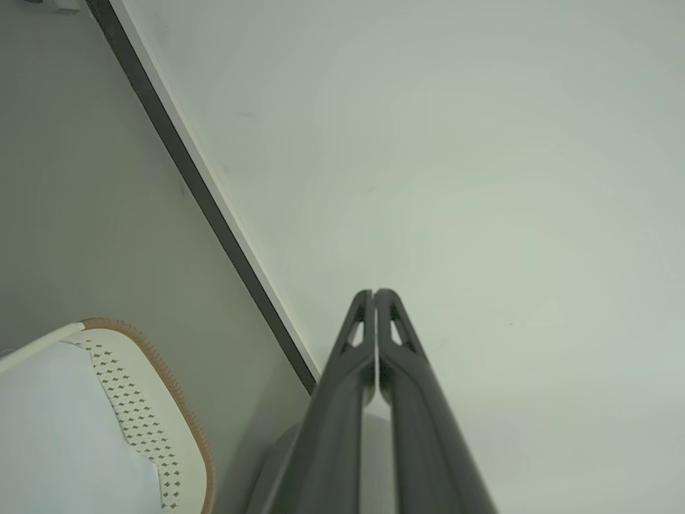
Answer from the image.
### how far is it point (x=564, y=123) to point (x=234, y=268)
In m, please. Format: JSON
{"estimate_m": 0.743}

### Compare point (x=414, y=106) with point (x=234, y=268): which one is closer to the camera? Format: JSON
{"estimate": "point (x=414, y=106)"}

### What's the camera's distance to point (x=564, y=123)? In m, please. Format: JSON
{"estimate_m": 0.580}

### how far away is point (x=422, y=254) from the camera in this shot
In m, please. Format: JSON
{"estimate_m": 0.745}

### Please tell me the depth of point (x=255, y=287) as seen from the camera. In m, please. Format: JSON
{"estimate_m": 0.860}

